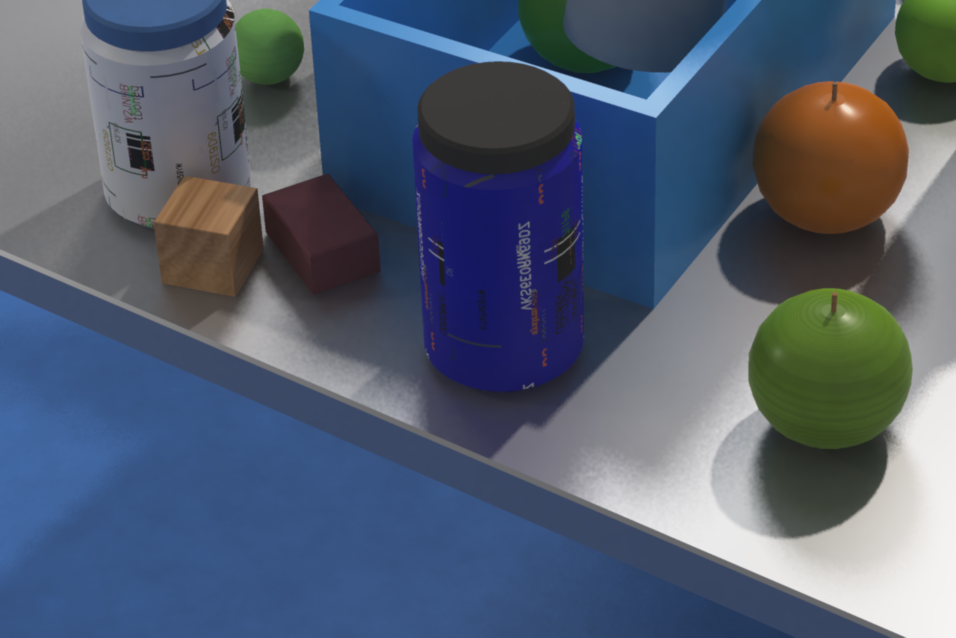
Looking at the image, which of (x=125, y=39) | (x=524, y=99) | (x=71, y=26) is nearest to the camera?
(x=524, y=99)

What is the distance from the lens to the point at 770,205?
1.45m

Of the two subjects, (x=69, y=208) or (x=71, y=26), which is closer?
(x=69, y=208)

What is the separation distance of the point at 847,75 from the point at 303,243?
34.5 cm

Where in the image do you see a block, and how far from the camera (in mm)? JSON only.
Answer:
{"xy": [321, 234], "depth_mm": 1436}

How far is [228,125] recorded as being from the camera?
145.7 centimetres

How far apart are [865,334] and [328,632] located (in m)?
1.15

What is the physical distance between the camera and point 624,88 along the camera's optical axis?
1567 mm

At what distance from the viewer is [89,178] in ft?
5.00

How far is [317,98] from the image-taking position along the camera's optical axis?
1.46 metres

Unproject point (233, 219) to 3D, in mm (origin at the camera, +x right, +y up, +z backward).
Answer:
(-125, 51, -1425)

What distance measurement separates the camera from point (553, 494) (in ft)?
4.35

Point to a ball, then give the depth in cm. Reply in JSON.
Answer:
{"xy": [268, 46], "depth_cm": 155.7}

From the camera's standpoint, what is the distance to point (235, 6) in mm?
1649

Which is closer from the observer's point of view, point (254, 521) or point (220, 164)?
point (220, 164)

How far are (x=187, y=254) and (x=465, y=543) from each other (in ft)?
3.45

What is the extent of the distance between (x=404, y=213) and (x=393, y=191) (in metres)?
0.01

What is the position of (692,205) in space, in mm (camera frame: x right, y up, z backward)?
(110, 58, -1426)

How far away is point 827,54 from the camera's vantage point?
153.7 centimetres
